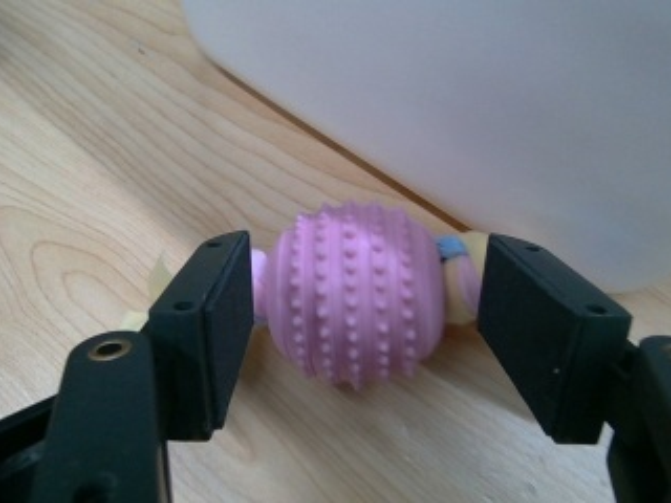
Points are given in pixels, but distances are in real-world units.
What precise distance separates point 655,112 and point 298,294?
0.09 meters

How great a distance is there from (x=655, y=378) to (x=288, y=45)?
6.10 inches

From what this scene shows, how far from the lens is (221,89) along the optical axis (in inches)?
9.01

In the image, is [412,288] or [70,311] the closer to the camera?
[412,288]

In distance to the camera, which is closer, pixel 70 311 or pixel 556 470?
pixel 556 470

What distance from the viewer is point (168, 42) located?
248 millimetres

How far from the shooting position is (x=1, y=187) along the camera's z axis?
19.9cm

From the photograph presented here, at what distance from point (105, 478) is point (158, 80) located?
22.7 centimetres

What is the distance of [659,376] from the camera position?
0.06 meters

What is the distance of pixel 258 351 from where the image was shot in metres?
0.16

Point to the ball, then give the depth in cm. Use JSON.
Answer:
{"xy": [355, 292], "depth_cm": 12.2}

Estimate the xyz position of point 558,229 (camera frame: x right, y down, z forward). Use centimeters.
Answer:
(7.1, -0.7, 14.6)

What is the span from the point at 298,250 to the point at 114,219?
11.8 centimetres

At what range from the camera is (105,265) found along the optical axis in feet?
0.59

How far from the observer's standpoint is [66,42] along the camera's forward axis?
0.25 meters

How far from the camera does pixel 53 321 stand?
0.17 metres

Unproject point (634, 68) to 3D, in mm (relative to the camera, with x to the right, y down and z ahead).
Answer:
(63, -39, 96)

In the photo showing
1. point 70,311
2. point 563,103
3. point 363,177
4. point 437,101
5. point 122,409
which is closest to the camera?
point 122,409
